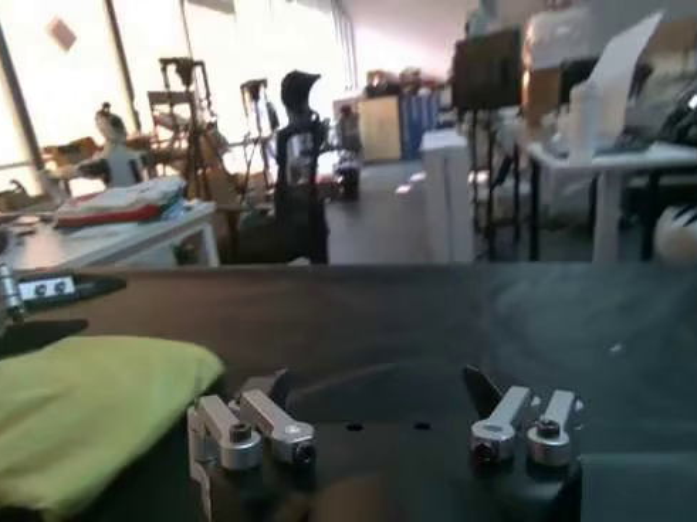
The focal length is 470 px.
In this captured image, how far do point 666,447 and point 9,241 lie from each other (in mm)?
1227

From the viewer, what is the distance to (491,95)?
2.064m

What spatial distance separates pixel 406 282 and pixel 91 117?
484.3cm

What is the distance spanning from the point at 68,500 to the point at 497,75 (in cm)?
214.3

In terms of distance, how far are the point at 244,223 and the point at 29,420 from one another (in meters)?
1.877

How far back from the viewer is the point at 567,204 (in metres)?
3.373

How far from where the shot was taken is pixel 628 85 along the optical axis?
2014mm

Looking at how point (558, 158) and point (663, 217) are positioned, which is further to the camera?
point (663, 217)

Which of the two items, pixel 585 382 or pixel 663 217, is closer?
pixel 585 382

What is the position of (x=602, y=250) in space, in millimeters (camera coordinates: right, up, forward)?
(762, 32, 1383)

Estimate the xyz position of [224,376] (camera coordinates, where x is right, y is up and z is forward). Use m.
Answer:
(-0.114, -0.107, 0.432)

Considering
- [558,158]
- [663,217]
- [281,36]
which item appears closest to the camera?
[558,158]

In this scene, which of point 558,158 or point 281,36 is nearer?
point 558,158

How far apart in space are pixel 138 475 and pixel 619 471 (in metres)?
0.310

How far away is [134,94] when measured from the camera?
16.281ft

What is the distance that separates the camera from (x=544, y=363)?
1.278 ft

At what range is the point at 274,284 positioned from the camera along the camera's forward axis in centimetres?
64.0

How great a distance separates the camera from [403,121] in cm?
794.2

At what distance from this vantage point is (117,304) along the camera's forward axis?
2.107 ft

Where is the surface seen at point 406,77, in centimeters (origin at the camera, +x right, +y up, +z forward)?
(95.8, 300.7, 767.8)

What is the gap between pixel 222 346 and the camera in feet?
1.601

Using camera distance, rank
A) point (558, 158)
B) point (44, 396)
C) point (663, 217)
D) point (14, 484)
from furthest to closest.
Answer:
1. point (663, 217)
2. point (558, 158)
3. point (44, 396)
4. point (14, 484)

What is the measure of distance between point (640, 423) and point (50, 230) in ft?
4.406
